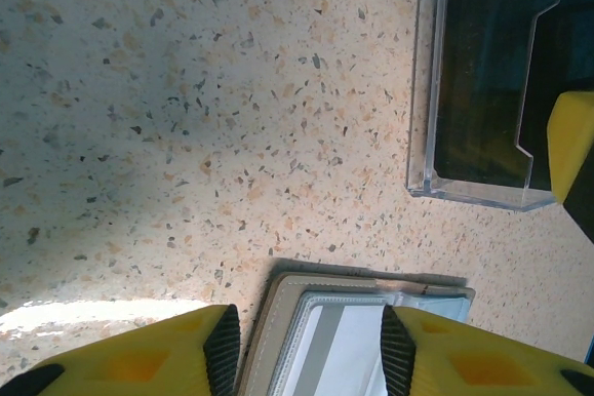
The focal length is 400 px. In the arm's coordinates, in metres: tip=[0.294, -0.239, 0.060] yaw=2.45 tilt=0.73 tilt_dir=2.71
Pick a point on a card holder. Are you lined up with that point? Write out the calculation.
Card holder: at (335, 345)
Going straight down, the gripper lands at: (212, 251)
Error right in the image ≈ 0.045 m
Error up in the image ≈ -0.053 m
Image right, in the arm's axes = (cos(yaw), sin(yaw)) = (cos(2.45), sin(2.45)) = (-0.770, 0.638)
Image up, in the arm's axes = (-sin(yaw), cos(yaw)) = (-0.638, -0.770)
Move = error right × image right + error up × image up = 0.045 × (-0.770, 0.638) + (-0.053) × (-0.638, -0.770) = (-0.001, 0.070) m
Target = tip + move = (0.294, -0.239) + (-0.001, 0.070) = (0.293, -0.169) m
Length of the move = √((-0.001)² + 0.070²) = 0.070 m
Lined up (within 0.02 m)? 0.070 ≥ 0.02, so no
